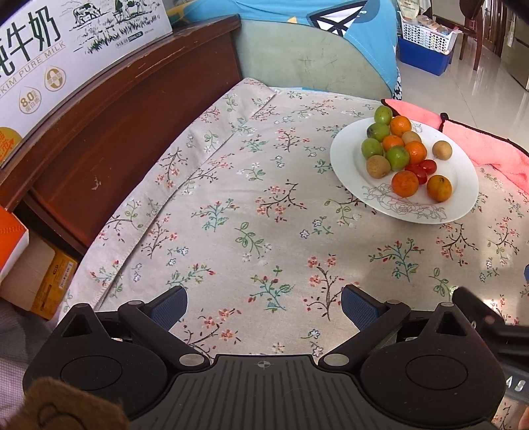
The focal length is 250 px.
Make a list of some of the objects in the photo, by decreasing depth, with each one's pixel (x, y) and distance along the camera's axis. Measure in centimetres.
blue plastic bin: [411, 53]; 114.9 cm
green fruit: [383, 114]; 29.5 cm
green fruit: [378, 131]; 28.8 cm
white plate: [348, 162]; 28.2 cm
orange tangerine: [399, 124]; 28.2 cm
orange tangerine: [390, 141]; 27.0 cm
green fruit: [370, 147]; 26.8 cm
green fruit: [398, 157]; 24.9 cm
orange tangerine: [418, 152]; 24.9 cm
red cherry tomato: [429, 166]; 24.5 cm
red cherry tomato: [420, 173]; 23.9 cm
orange tangerine: [405, 183]; 22.7 cm
orange tangerine: [439, 188]; 21.5 cm

